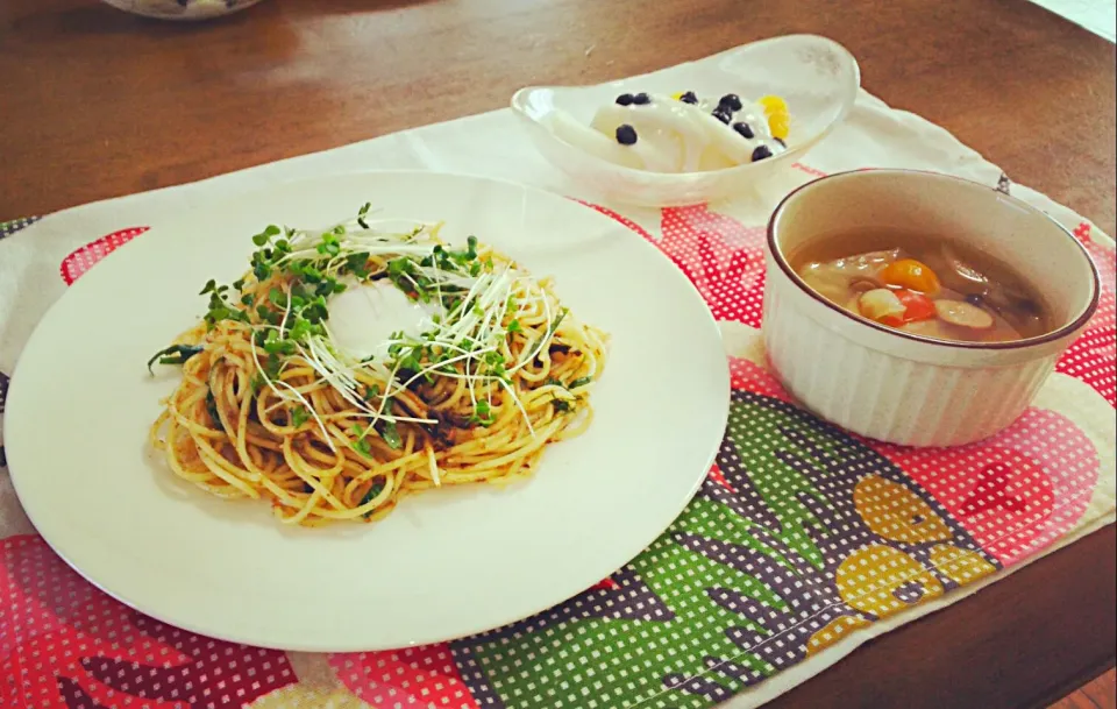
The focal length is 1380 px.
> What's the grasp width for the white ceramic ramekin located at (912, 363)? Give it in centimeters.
about 12 centimeters
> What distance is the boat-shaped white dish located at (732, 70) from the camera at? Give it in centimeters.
about 70 centimeters
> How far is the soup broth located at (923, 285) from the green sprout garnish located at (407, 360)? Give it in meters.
about 0.19 meters
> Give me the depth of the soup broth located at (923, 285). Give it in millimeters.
about 516 millimeters
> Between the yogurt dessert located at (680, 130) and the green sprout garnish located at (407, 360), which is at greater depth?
the yogurt dessert
